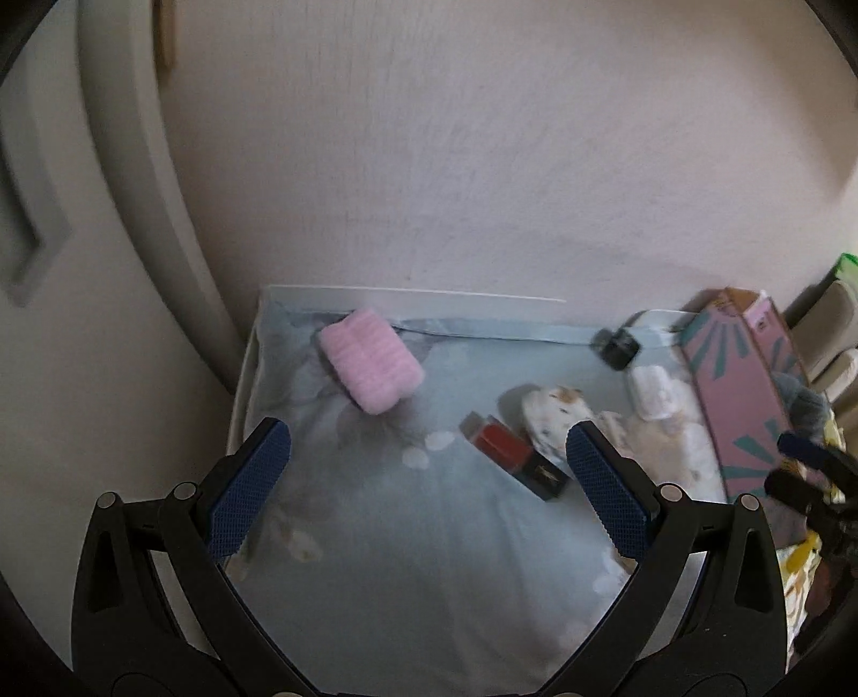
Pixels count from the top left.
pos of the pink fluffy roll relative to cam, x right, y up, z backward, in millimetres (-45, -18, -251)
